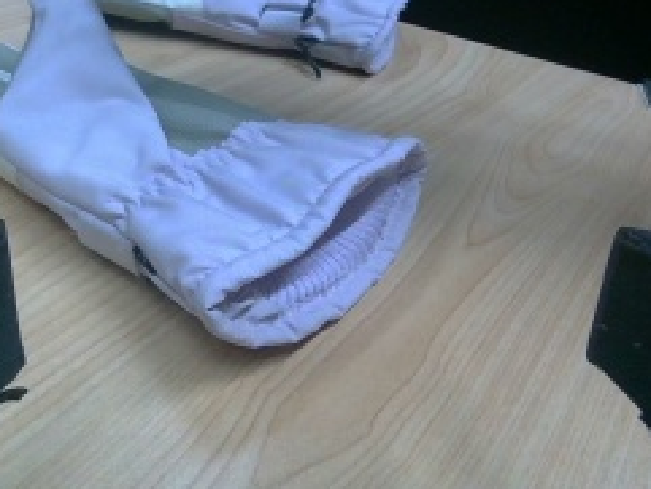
- I'm trying to figure out if the surface at (455, 82) or the glove near (122, 131) is closer to the camera. Which?
- the glove near (122, 131)
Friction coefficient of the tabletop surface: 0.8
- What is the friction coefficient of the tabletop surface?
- 0.8
- Measure how far the glove near (122, 131) and the surface at (71, 206) are from each other. A rough figure will do. Spell it out.
- thirty-three millimetres
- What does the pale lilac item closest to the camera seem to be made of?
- Padded, smooth fabric
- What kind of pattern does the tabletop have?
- It has a light wood-grain pattern with wavy, curving lines.
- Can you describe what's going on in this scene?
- Two pale lilac and grey-green gloves are lying on a light wood-look table, with the nearer one's open cuff facing to the right. Dark gripper fingers show at the left and right edges, and the area beyond the table is very dark.
- Need depth of the surface at (352, 339) from the camera. A rough figure will do. Spell it out.
- one hundred eighty-one millimetres
